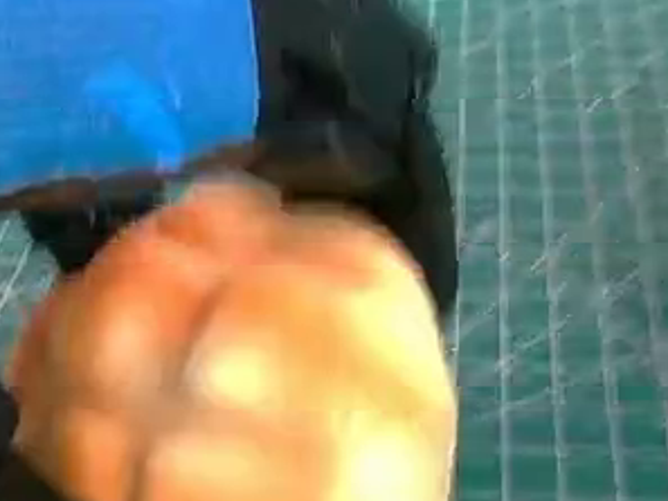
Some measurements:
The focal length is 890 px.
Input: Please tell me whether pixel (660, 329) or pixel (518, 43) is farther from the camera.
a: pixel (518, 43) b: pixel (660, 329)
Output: a
